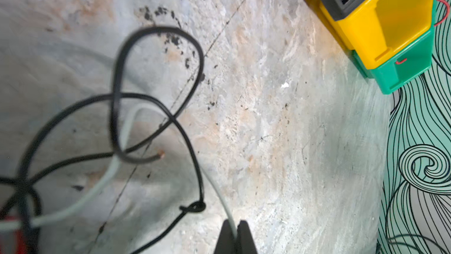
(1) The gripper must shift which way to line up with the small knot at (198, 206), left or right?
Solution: left
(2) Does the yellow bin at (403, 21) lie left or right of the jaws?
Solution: right
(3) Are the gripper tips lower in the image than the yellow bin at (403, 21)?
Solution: yes
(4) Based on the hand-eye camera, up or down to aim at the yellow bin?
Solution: up
